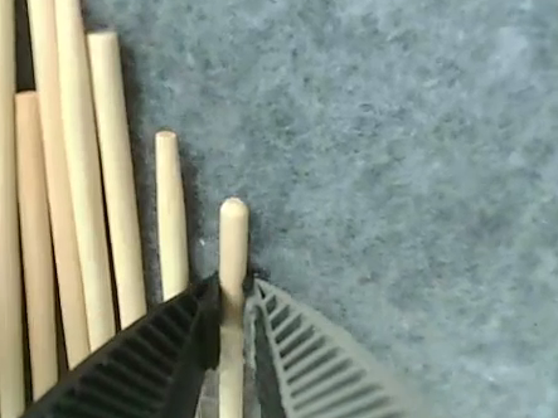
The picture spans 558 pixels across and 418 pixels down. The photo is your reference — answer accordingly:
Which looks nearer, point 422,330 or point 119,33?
point 119,33

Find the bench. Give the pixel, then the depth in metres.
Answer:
(452, 90), 0.107 metres

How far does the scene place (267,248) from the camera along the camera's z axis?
123 mm

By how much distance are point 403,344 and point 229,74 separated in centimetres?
7.4

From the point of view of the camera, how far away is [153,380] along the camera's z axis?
0.097 m

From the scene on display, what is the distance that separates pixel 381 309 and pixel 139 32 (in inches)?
3.07

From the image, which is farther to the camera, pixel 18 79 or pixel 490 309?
pixel 490 309

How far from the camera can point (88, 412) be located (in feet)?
0.288

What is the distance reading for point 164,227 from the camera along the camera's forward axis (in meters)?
0.117

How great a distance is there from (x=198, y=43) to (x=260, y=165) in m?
0.027

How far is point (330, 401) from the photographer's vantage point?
0.091m

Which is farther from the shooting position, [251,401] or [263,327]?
[251,401]

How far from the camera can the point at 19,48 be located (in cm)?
10.4

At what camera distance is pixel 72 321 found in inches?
5.04

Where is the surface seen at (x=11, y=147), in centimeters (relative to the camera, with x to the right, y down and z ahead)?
(-5.3, -1.2, 11.0)

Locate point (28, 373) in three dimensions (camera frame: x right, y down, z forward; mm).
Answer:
(-61, 40, 136)

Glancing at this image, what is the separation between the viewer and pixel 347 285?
0.127m

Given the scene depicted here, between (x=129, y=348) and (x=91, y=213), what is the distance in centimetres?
3.0
